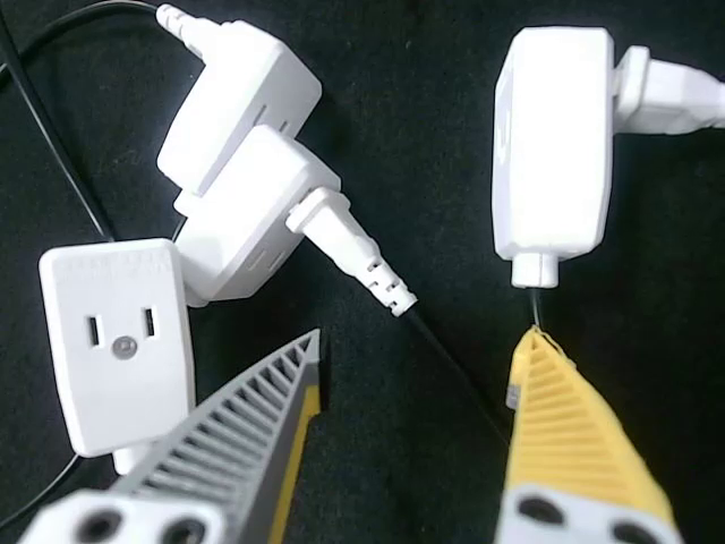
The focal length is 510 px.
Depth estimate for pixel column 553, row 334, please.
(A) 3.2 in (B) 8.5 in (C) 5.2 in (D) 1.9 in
C
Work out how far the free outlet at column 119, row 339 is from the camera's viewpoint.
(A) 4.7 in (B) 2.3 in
A
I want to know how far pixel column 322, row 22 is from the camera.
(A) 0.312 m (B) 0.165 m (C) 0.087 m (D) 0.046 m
B
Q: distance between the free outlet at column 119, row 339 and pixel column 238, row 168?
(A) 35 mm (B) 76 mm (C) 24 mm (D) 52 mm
D
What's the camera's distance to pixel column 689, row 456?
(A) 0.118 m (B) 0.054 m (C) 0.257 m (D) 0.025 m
A
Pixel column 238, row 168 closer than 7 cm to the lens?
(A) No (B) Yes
A
